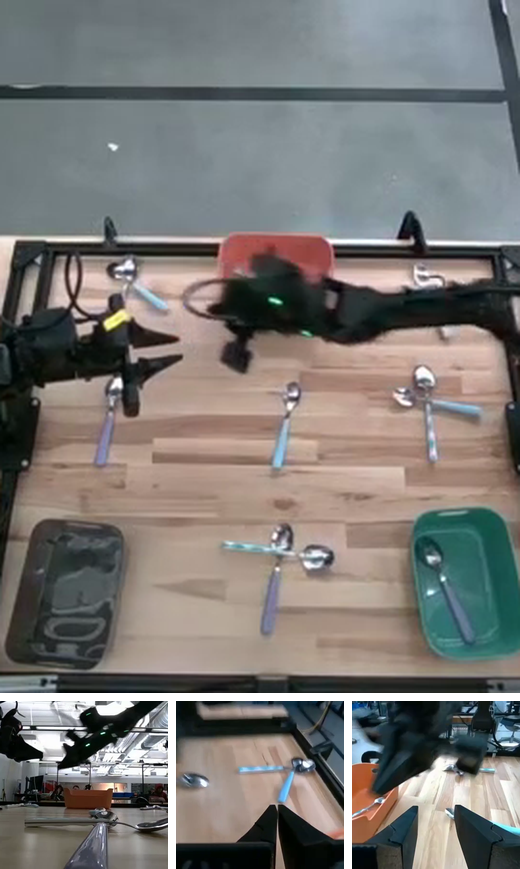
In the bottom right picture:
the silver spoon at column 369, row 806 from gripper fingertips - 29.9 centimeters
